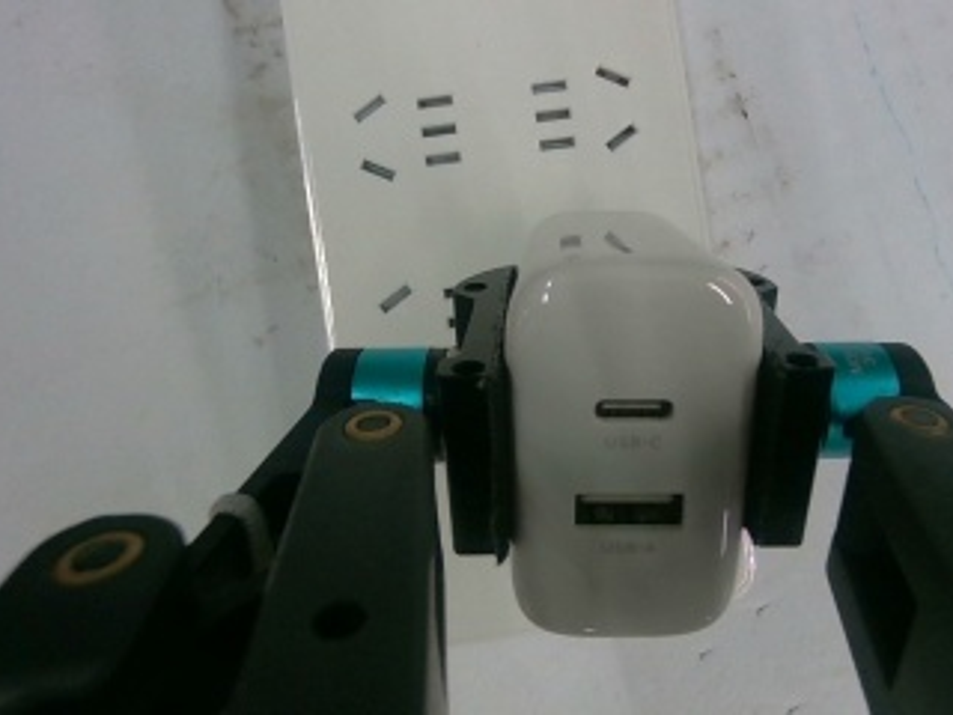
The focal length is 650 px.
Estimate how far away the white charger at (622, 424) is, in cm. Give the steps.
Physical size ≈ 3.0 cm
Opposite edges: (516, 424), (748, 424)
Apparent size = 748 − 516 = 232 px
Depth = focal length × physical size ÷ apparent size = 650 × 3.0 ÷ 232 = 8.4 cm
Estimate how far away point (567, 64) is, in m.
0.143
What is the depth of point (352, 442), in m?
0.072
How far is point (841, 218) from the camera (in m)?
0.175
